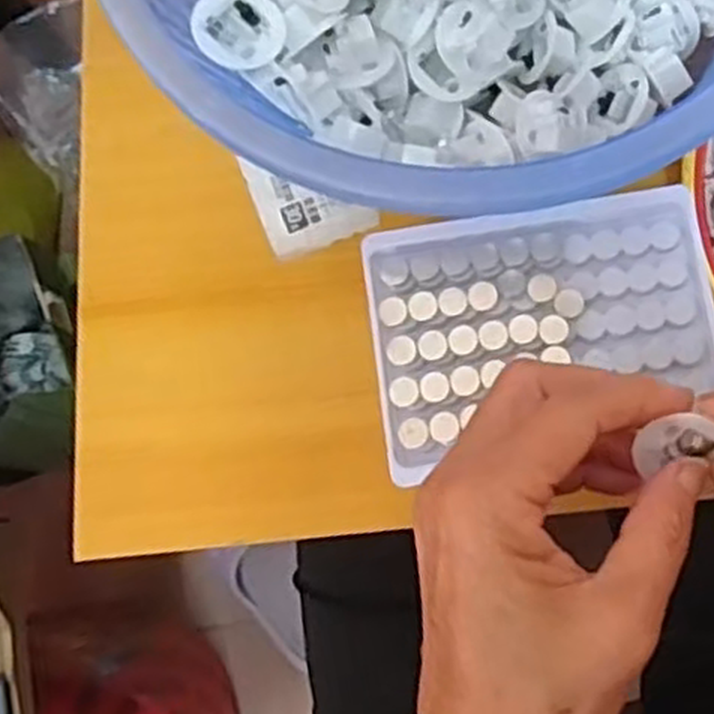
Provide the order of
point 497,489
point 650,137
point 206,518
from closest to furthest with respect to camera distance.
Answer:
point 497,489
point 650,137
point 206,518

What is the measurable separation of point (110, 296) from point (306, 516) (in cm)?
12.8

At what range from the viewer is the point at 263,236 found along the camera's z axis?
422 mm

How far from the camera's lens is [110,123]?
44.1cm

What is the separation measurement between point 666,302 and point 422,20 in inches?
6.09

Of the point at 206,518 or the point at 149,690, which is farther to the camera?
the point at 149,690

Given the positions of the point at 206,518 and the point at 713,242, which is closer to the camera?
the point at 713,242

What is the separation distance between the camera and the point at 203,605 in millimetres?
918

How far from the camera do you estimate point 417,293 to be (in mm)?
348

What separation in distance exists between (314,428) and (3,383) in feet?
1.51

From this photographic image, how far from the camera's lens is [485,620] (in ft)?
0.76

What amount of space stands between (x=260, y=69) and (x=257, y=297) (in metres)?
0.10

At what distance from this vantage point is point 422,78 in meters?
0.38

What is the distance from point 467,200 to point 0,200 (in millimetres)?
725

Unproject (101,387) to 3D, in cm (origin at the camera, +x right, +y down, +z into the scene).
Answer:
(-10.3, 1.2, 42.0)

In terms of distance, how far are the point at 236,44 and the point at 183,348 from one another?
0.13m

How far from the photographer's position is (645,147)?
11.69 inches

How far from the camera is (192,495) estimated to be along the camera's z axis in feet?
1.34

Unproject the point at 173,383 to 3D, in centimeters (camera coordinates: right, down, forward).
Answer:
(-7.4, 1.0, 41.6)

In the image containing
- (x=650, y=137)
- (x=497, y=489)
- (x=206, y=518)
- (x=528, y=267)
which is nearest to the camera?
(x=497, y=489)

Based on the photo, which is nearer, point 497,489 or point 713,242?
point 497,489

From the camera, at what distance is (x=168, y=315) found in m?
0.42

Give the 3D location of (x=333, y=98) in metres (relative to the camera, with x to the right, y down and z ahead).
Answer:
(-0.007, -0.101, 0.360)
